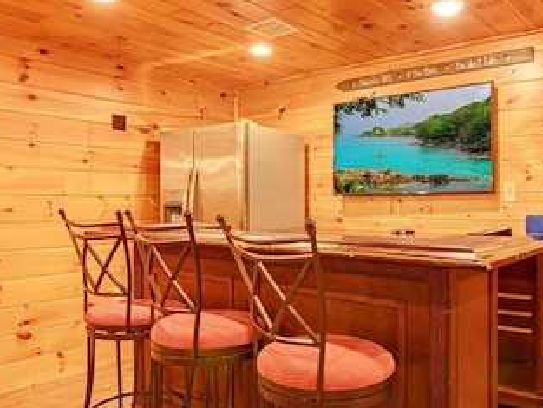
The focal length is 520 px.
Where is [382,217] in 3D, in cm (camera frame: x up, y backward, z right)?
(-11, -397, 87)

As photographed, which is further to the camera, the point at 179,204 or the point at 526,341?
the point at 179,204

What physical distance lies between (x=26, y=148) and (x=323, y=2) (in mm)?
2236

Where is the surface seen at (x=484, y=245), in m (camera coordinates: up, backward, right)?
(-0.14, -1.74, 0.74)

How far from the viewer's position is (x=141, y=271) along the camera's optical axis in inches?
111

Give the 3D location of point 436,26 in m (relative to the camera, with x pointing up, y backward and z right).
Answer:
(1.12, -3.18, 1.05)

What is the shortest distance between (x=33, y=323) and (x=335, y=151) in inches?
99.8

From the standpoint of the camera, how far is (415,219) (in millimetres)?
3797

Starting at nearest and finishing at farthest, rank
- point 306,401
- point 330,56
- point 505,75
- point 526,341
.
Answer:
point 306,401 → point 526,341 → point 505,75 → point 330,56

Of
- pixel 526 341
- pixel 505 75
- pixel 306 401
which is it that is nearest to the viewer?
pixel 306 401

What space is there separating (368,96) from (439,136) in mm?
706

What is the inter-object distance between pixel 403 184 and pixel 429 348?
7.54 feet

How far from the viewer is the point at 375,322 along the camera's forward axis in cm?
181

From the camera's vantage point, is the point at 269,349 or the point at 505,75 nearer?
the point at 269,349

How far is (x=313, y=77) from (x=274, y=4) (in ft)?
5.04

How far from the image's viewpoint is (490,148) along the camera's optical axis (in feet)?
11.0

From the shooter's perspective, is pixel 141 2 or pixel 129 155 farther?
pixel 129 155

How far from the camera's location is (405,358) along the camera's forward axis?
5.71ft

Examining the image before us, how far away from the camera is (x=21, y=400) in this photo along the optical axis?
3438 millimetres

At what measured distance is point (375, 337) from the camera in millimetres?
1808

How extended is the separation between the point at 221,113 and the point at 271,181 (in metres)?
1.22

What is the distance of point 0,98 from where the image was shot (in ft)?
11.7

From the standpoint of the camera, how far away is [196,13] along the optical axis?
309 centimetres
